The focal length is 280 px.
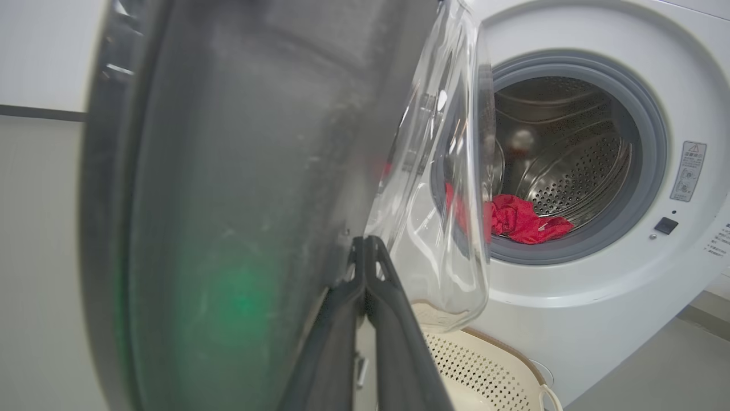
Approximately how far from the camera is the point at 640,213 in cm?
41.5

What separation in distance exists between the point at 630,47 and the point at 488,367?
619 mm

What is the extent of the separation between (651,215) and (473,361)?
438mm

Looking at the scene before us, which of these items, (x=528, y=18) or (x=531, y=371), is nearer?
(x=528, y=18)

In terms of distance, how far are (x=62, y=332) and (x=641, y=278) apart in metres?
1.02

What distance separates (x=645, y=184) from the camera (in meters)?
0.40

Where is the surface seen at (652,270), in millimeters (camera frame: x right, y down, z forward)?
(454, 82, 423)

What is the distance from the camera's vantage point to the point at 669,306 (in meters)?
0.42

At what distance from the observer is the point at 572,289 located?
0.49m

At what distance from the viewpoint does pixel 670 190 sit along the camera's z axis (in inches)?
15.40

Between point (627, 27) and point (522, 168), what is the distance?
1.431 feet

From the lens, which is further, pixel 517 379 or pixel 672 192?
pixel 517 379

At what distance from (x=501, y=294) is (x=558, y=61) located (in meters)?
0.41

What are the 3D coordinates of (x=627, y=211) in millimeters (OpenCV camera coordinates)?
(408, -12, 422)

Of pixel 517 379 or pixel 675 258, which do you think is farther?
pixel 517 379

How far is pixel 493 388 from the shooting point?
595mm

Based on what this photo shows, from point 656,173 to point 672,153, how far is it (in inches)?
1.32

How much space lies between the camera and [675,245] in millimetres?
403

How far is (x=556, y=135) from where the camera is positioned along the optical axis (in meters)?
0.69

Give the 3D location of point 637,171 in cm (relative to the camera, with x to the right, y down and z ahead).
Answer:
(40.9, -7.2, 40.5)

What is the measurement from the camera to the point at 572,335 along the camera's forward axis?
516 mm
